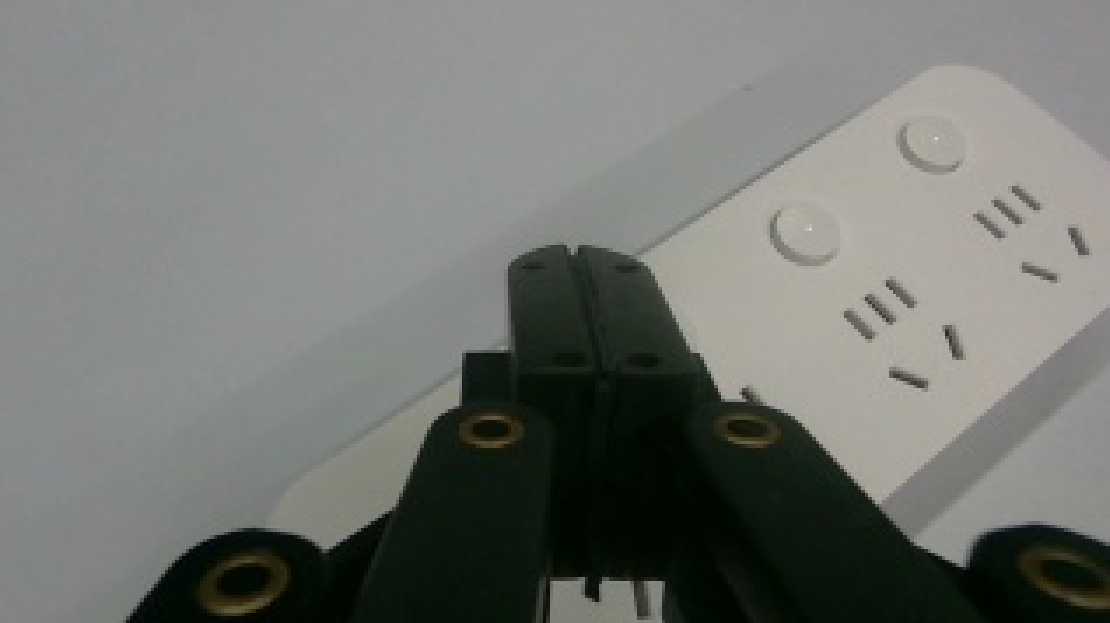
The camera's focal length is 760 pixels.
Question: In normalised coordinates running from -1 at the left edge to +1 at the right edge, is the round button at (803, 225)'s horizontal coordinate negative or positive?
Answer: Positive

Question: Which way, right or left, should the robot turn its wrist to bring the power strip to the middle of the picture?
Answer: Right

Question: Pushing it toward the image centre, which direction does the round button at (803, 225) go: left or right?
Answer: Left

